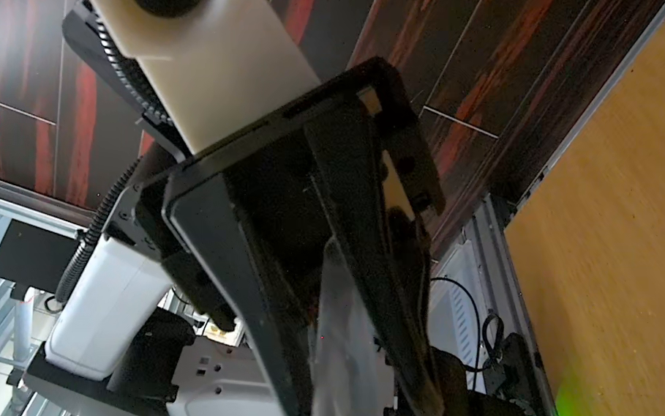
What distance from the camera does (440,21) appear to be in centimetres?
56.7

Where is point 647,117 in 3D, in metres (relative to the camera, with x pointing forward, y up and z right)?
(0.455, 0.081, 0.298)

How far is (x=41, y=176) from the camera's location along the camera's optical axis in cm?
76.7

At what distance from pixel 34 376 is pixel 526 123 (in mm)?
591

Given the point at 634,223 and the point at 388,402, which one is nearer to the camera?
the point at 388,402

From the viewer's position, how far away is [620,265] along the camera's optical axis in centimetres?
44.0

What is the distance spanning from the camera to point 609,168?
486mm

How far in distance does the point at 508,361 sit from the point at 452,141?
0.272m

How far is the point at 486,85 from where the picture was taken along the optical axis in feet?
2.013

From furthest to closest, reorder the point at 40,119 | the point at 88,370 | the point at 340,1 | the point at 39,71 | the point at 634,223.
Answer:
the point at 40,119 → the point at 39,71 → the point at 340,1 → the point at 634,223 → the point at 88,370

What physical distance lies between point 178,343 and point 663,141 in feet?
1.494

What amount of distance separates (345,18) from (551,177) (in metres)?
0.302

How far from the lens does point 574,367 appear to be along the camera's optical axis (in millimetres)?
462

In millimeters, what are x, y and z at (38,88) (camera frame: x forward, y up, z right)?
(669, 155, -402)

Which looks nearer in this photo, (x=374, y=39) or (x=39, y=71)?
(x=374, y=39)

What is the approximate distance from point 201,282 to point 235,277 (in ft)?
0.118

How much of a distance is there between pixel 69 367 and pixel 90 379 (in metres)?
0.020

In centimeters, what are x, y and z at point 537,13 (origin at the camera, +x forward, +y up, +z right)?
(55.3, 21.3, 24.0)

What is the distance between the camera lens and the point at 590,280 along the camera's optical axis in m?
0.470

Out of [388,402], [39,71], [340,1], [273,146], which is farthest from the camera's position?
[39,71]

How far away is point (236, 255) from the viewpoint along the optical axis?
142 mm

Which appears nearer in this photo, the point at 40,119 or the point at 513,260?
the point at 513,260

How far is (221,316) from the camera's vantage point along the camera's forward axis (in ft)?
0.594
